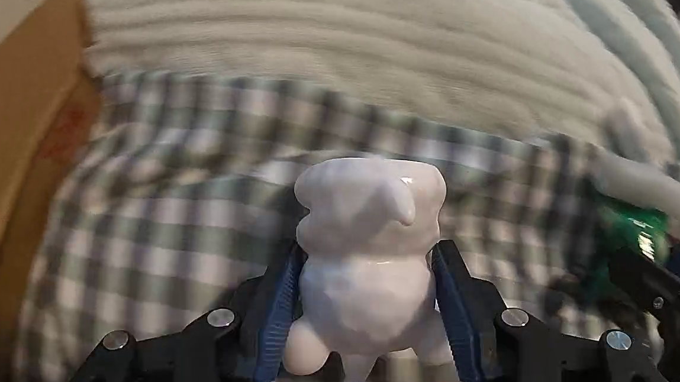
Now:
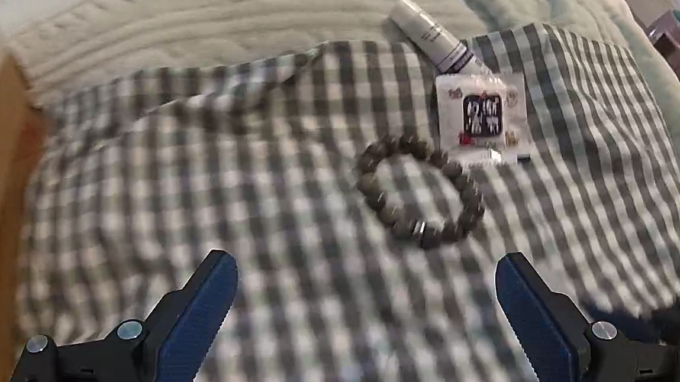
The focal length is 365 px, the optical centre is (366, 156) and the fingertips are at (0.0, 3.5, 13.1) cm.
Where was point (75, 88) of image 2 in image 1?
[162, 66]
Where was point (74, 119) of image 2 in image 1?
[151, 115]
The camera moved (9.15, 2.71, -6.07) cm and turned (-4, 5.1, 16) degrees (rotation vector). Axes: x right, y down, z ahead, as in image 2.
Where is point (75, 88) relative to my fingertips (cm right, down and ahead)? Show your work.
In image 1: (162, 66)
Lens distortion: too large to triangulate
Depth by eye ~ 19.6 cm
Right of the camera ~ -20.8 cm
Down from the camera ~ -4.9 cm
From the fingertips = (right, down, depth) - fingertips = (-20.8, -4.9, 19.6) - (0.0, 3.5, 13.1) = (-20.8, -8.4, 6.5) cm
Would closing now pinch that exact spot? no
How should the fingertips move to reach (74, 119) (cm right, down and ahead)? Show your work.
In image 1: (151, 115)
Lens distortion: too large to triangulate
Depth by eye ~ 19.0 cm
Right of the camera ~ -20.0 cm
Down from the camera ~ -2.6 cm
From the fingertips = (right, down, depth) - fingertips = (-20.0, -2.6, 19.0) - (0.0, 3.5, 13.1) = (-20.0, -6.1, 5.9) cm
Would closing now pinch that exact spot? no
